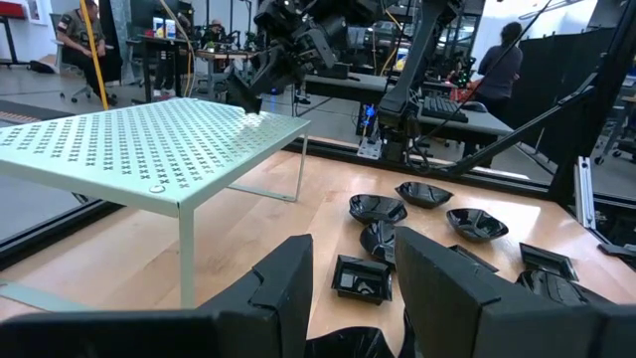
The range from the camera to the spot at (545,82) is 278.7 cm.
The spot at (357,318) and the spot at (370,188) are 34.1 cm apart.
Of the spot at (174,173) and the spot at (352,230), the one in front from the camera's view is the spot at (174,173).
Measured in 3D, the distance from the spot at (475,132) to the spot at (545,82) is 234.1 cm.
